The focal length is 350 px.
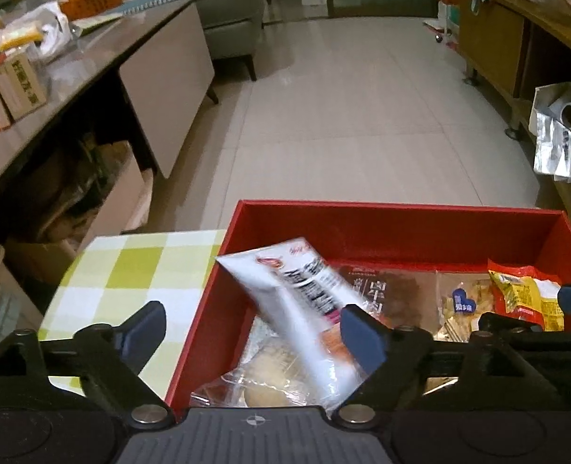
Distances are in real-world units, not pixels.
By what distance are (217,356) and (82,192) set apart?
1.489ft

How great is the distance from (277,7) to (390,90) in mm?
1730

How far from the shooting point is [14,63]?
337mm

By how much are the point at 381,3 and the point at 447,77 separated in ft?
3.627

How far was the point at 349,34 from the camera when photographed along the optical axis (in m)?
1.622

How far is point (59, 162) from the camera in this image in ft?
1.720

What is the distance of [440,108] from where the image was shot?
1.004m

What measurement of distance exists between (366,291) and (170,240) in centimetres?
22.2

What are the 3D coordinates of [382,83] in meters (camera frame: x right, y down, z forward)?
(0.355, -0.530, 1.159)

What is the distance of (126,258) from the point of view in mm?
358

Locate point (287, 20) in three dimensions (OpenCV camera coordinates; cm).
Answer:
(3.7, -134.6, 196.3)

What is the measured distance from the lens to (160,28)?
69.9 centimetres

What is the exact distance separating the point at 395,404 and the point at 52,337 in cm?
35.1

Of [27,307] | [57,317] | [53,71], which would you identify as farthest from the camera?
[53,71]

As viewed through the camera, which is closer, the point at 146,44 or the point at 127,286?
the point at 127,286

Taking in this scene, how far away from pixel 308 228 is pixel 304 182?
0.553 m

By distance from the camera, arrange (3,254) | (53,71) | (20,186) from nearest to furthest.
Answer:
(3,254) < (20,186) < (53,71)

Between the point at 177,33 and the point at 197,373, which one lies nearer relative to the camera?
the point at 197,373

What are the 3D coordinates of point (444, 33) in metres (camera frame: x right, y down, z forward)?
(0.816, -0.979, 1.428)

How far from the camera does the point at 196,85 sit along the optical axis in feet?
3.037

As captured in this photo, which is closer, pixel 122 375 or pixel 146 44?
pixel 122 375

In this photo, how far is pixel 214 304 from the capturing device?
23.4 cm

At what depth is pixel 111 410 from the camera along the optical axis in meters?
0.060
